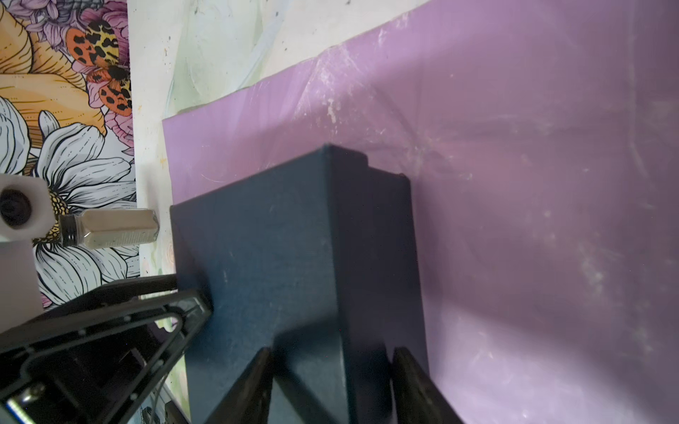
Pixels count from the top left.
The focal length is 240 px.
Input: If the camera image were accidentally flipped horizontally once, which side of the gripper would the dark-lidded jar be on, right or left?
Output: Right.
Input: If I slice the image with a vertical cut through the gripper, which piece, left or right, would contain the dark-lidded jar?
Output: Left.
